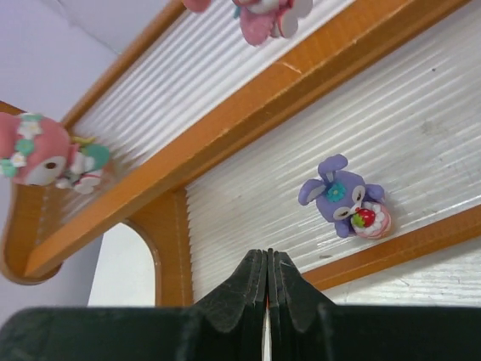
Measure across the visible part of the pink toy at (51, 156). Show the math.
Real size ≈ 3.8 cm
Edge pixels: (47, 184), (57, 122)
Size in the image = √((57 - 47)² + (184 - 122)²) = 63 px
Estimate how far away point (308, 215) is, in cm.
29.4
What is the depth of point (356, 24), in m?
0.12
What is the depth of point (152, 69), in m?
0.23
